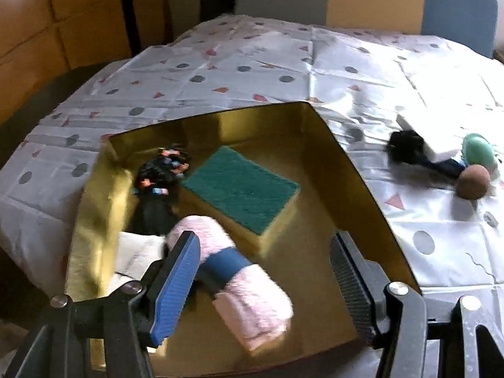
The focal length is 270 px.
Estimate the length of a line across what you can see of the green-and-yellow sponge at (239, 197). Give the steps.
Physical size ≈ 10.9 cm
Endpoints: (195, 170), (284, 225)
Size in the image = √((284 - 195)² + (225 - 170)²) = 105 px
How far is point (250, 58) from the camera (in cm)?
56.9
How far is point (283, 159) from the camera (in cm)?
33.8
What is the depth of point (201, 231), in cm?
21.8
